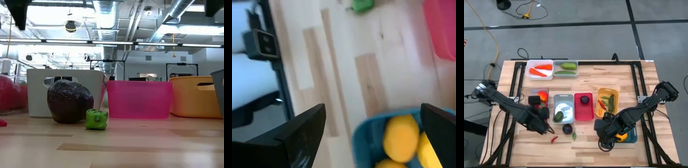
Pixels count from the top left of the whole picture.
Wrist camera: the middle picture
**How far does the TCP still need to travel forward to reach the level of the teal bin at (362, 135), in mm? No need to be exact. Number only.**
96

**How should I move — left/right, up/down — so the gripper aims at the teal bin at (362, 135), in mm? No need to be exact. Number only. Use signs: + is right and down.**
-7, 99

